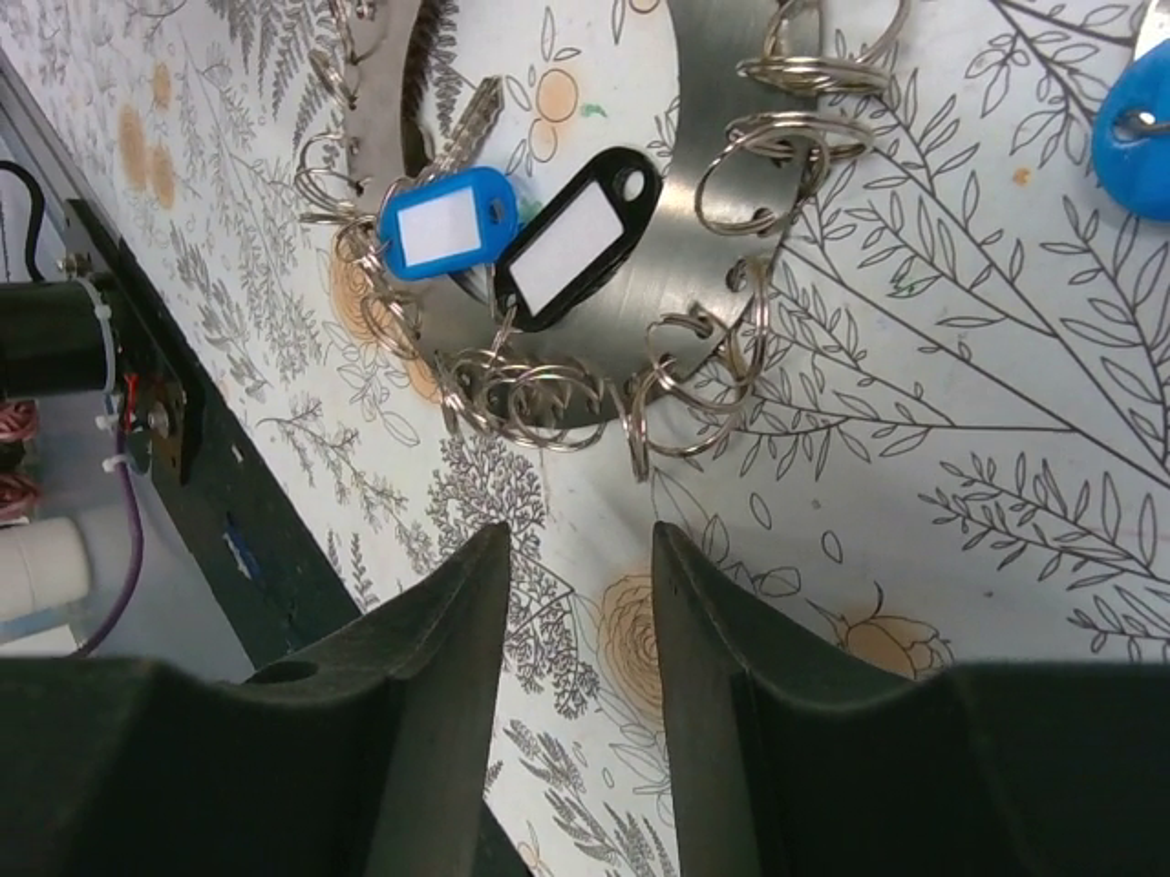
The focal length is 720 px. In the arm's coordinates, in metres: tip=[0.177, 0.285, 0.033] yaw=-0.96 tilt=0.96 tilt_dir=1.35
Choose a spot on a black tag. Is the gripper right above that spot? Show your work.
Black tag: at (591, 227)
Where the gripper would land: (642, 516)
Offset right in the image: about -0.010 m
Offset up in the image: about 0.063 m
Image right, in the arm's axes = (cos(yaw), sin(yaw)) = (cos(-0.96), sin(-0.96)) = (0.574, -0.819)
Image up, in the arm's axes = (-sin(yaw), cos(yaw)) = (0.819, 0.574)
Move = offset right * image right + offset up * image up = -0.010 * (0.574, -0.819) + 0.063 * (0.819, 0.574) = (0.046, 0.044) m
Target = tip + move = (0.177, 0.285) + (0.046, 0.044) = (0.223, 0.329) m
Length of the move = sqrt(0.046^2 + 0.044^2) = 0.064 m
Lined up (within 0.02 m)? 0.064 >= 0.02, so no
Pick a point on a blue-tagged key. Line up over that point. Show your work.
Blue-tagged key: at (448, 227)
Where the gripper would land: (642, 516)
Offset right in the image: about -0.052 m
Offset up in the image: about 0.066 m
Image right, in the arm's axes = (cos(yaw), sin(yaw)) = (cos(-0.96), sin(-0.96)) = (0.574, -0.819)
Image up, in the arm's axes = (-sin(yaw), cos(yaw)) = (0.819, 0.574)
Move = offset right * image right + offset up * image up = -0.052 * (0.574, -0.819) + 0.066 * (0.819, 0.574) = (0.024, 0.080) m
Target = tip + move = (0.177, 0.285) + (0.024, 0.080) = (0.201, 0.365) m
Length of the move = sqrt(0.024^2 + 0.080^2) = 0.084 m
Lined up before moving (within 0.02 m)? 0.084 >= 0.02, so no
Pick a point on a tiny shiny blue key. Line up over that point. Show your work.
Tiny shiny blue key: at (1130, 132)
Where the gripper would land: (642, 516)
Offset right in the image: about 0.082 m
Offset up in the image: about 0.070 m
Image right, in the arm's axes = (cos(yaw), sin(yaw)) = (cos(-0.96), sin(-0.96)) = (0.574, -0.819)
Image up, in the arm's axes = (-sin(yaw), cos(yaw)) = (0.819, 0.574)
Move = offset right * image right + offset up * image up = 0.082 * (0.574, -0.819) + 0.070 * (0.819, 0.574) = (0.104, -0.027) m
Target = tip + move = (0.177, 0.285) + (0.104, -0.027) = (0.281, 0.258) m
Length of the move = sqrt(0.104^2 + (-0.027)^2) = 0.107 m
Lined up before moving (within 0.02 m)? 0.107 >= 0.02, so no
